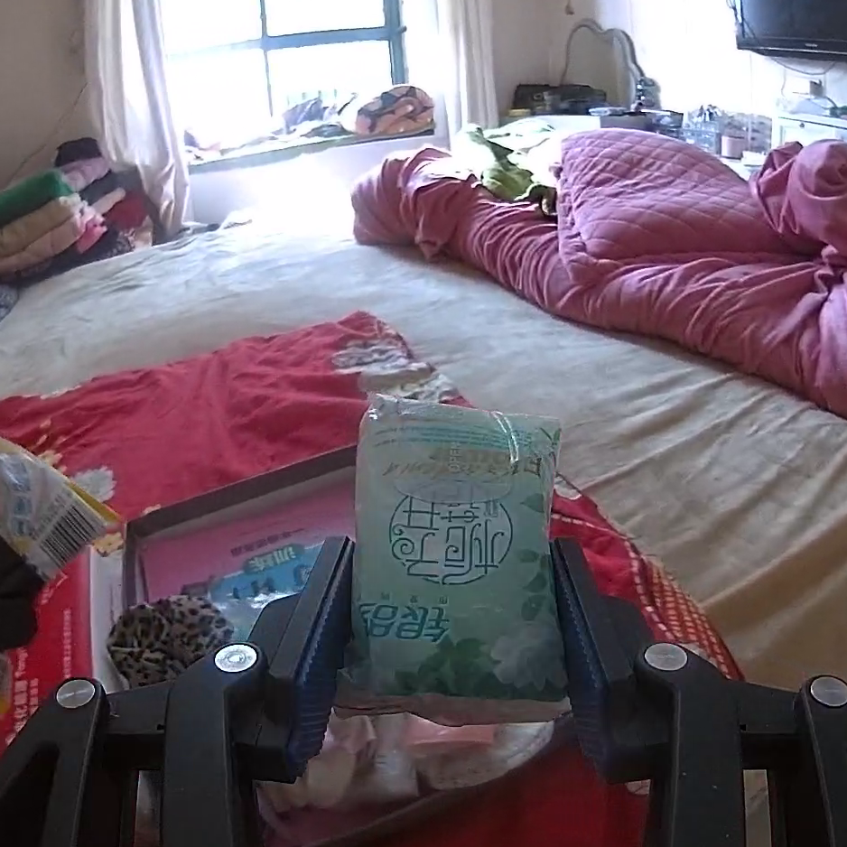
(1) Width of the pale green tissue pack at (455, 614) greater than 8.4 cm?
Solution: No.
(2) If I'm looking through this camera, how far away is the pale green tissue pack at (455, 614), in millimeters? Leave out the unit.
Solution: 97
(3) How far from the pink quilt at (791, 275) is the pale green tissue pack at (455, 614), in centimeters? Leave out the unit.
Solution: 74.4
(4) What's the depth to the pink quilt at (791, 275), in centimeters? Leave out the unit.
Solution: 64.5
